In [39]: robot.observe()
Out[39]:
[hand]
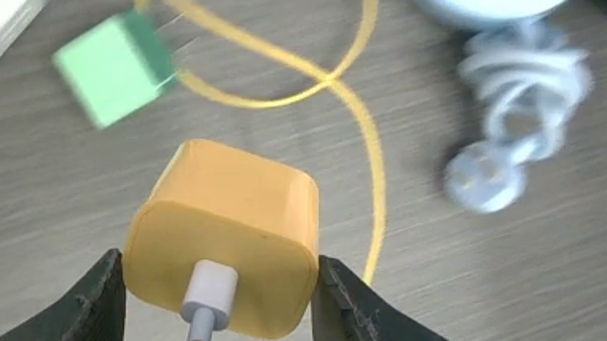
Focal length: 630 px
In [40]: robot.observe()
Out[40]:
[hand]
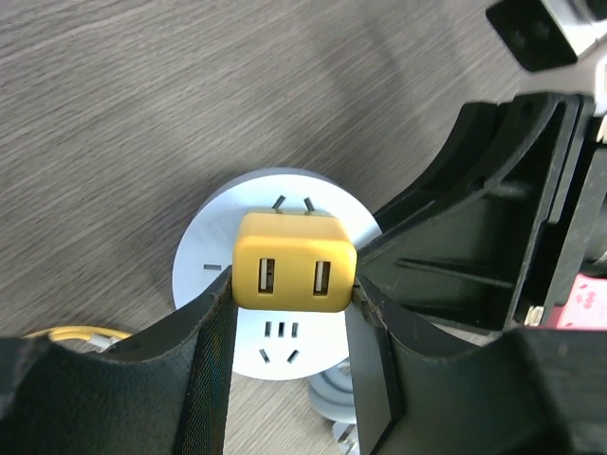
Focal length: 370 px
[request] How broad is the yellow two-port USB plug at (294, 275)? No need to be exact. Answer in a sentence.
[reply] Side to side, the width of the yellow two-port USB plug at (294, 275) is about 4 cm.
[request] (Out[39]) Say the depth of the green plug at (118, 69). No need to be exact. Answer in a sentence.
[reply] The range from the camera to the green plug at (118, 69) is 28 cm.
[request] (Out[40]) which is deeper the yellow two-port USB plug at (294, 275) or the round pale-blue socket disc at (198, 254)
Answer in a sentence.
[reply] From the camera's viewpoint, the farther of the yellow two-port USB plug at (294, 275) and the round pale-blue socket disc at (198, 254) is the round pale-blue socket disc.
